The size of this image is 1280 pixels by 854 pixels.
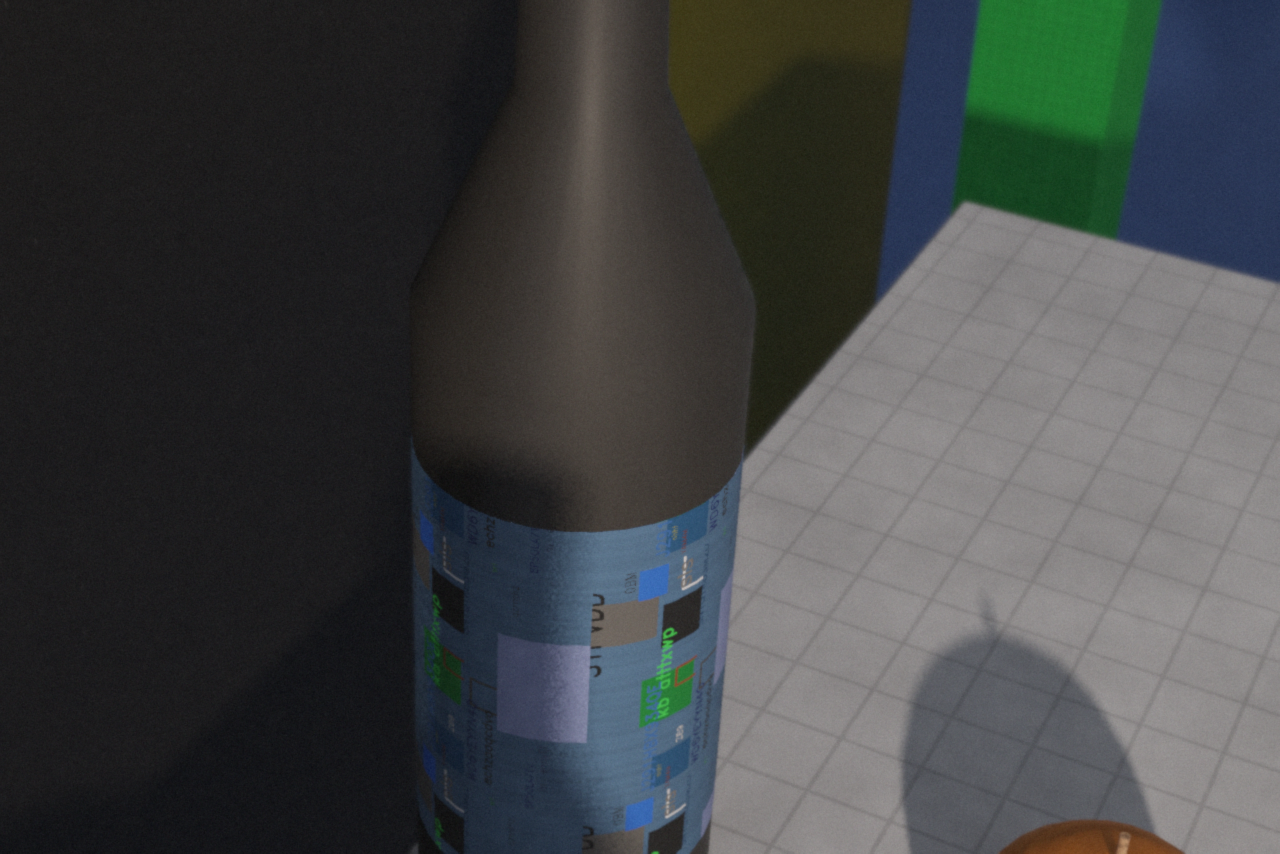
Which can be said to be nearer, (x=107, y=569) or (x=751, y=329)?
(x=751, y=329)

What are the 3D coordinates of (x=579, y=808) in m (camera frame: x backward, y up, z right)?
(-0.507, -0.090, -0.014)

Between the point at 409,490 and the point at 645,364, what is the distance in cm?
55.2

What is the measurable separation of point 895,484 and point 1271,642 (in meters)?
0.14

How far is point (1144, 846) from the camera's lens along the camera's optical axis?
515mm

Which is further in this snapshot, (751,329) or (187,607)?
(187,607)

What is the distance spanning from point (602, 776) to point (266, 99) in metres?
0.37

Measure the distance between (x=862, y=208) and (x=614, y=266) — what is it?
5.848 ft

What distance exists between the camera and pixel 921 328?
0.83 meters

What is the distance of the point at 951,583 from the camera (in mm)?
701

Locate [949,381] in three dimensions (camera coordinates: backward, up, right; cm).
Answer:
(-80.4, 1.7, 11.5)

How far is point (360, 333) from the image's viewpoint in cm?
90.1

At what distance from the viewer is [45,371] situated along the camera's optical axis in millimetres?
715

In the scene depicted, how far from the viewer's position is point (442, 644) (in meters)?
0.50

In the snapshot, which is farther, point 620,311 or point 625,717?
point 625,717

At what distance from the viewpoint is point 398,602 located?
39.66 inches

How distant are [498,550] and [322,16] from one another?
0.39 m

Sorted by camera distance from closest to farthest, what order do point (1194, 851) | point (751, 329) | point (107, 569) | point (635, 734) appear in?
point (751, 329) < point (635, 734) < point (1194, 851) < point (107, 569)

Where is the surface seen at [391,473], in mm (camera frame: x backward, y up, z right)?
(-963, -21, -111)

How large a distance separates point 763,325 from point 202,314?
126.1 centimetres

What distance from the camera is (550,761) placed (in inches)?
19.64

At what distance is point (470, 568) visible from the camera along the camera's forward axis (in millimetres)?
477

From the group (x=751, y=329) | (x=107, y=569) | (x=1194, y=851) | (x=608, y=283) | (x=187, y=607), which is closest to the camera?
(x=608, y=283)
